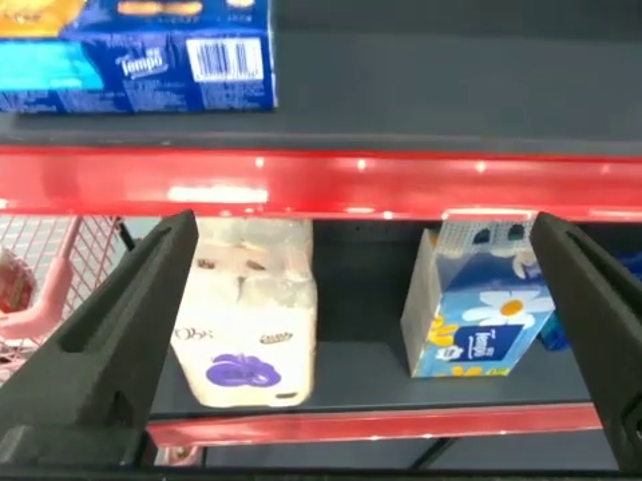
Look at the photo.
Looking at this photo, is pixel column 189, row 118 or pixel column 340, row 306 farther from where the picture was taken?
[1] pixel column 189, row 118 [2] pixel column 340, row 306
[2] pixel column 340, row 306
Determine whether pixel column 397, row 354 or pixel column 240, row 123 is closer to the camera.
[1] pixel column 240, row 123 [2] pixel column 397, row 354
[1] pixel column 240, row 123
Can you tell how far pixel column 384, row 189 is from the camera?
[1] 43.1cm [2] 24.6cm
[2] 24.6cm
